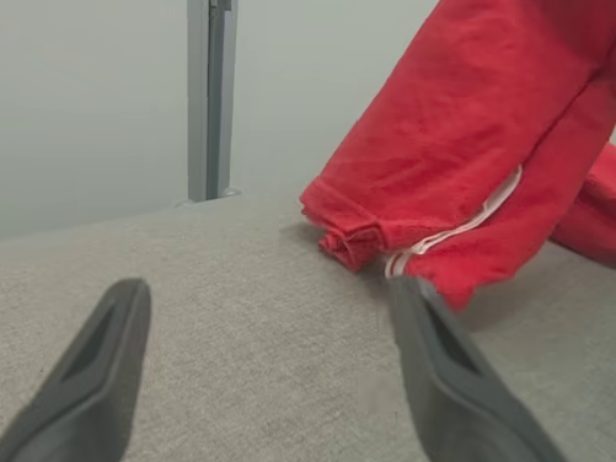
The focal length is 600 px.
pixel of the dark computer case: Dark computer case not found.
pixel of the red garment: x=477, y=114
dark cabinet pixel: Dark cabinet not found.
